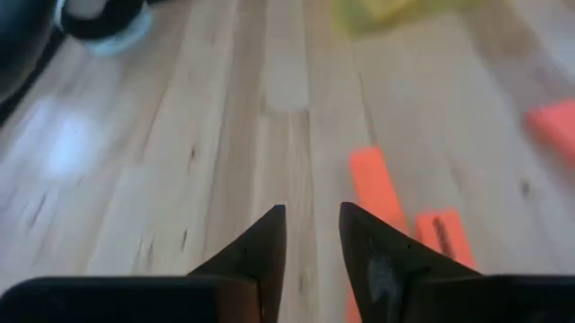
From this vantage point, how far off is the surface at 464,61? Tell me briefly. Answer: About 0.226 metres from the camera.
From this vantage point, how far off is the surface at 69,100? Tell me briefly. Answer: About 0.371 metres from the camera.
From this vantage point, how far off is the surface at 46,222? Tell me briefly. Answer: About 0.257 metres from the camera.
